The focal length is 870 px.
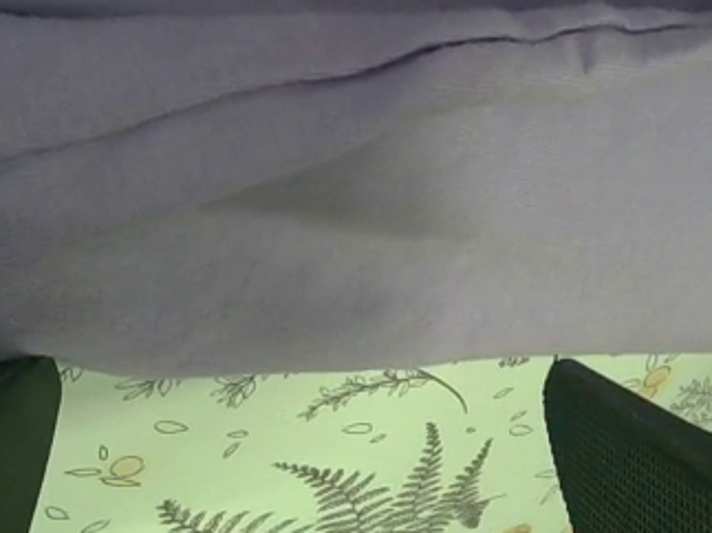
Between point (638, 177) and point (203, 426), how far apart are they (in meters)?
0.106

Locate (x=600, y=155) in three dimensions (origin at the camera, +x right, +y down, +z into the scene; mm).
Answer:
(47, -21, 170)

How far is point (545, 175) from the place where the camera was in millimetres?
166

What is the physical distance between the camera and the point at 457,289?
0.590 feet

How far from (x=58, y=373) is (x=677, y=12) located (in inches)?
4.85

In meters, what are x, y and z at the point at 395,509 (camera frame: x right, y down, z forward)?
(0.011, 0.071, 0.252)

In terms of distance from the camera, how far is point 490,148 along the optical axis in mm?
155

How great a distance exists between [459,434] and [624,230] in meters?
0.081

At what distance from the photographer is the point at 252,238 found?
15.0 cm

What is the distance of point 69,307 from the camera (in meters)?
0.140

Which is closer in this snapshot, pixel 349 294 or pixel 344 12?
pixel 344 12

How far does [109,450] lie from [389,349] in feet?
0.209

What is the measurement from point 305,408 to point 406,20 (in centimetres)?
10.6

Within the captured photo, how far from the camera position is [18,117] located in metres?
0.095

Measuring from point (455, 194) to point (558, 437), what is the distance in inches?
1.83

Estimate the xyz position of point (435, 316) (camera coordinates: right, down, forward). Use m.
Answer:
(0.016, 0.010, 0.182)

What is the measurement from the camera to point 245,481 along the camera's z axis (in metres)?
0.211

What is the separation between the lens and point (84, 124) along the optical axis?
0.320 feet

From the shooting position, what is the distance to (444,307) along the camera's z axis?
7.17 inches

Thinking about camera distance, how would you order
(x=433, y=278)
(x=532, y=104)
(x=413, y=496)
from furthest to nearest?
(x=413, y=496), (x=433, y=278), (x=532, y=104)

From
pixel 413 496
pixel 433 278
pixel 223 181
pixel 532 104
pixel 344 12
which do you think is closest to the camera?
pixel 223 181

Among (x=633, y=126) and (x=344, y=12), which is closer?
(x=344, y=12)

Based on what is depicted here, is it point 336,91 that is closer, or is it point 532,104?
point 336,91
